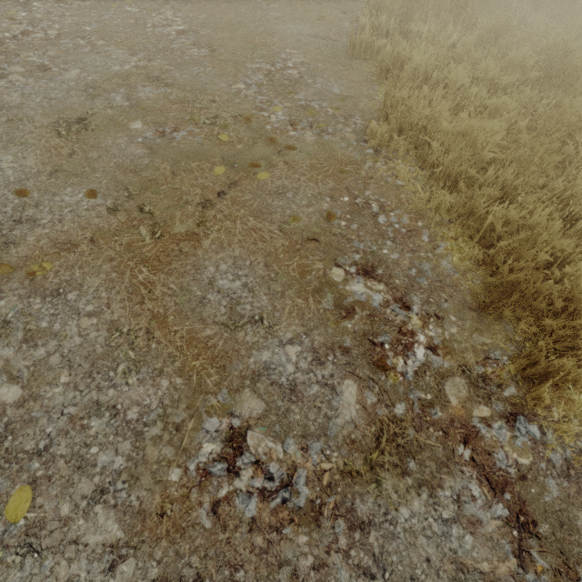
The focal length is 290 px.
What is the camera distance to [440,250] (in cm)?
268

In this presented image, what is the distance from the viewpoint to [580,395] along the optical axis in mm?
2066

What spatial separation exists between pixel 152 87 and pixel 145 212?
225 cm

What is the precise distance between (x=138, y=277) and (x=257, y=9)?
20.8 feet

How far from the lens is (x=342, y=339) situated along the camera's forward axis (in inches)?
83.0

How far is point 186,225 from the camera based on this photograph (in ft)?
8.31

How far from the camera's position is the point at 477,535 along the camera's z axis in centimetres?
158

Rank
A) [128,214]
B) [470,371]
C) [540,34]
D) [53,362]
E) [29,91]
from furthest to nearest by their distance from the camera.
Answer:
[540,34]
[29,91]
[128,214]
[470,371]
[53,362]

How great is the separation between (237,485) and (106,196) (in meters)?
2.56

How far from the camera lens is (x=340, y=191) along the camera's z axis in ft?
9.80

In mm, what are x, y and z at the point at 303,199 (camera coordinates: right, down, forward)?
(121, -900, 2865)

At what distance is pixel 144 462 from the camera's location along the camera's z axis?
1.60 meters

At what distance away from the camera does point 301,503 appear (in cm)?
157

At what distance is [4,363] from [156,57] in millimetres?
4442

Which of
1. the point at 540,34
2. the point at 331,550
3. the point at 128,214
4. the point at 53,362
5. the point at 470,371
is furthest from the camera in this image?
the point at 540,34

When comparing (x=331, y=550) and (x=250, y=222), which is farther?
(x=250, y=222)

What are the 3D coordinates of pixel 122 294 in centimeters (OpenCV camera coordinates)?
(-123, 2, 212)

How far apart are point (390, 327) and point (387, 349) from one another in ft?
0.60

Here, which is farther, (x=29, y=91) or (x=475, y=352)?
(x=29, y=91)

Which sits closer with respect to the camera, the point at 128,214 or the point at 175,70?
the point at 128,214

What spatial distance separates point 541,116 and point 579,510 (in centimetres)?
408

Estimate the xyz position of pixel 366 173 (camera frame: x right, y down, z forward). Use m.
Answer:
(0.83, -1.29, 3.20)

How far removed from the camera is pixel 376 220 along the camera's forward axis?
9.22 feet
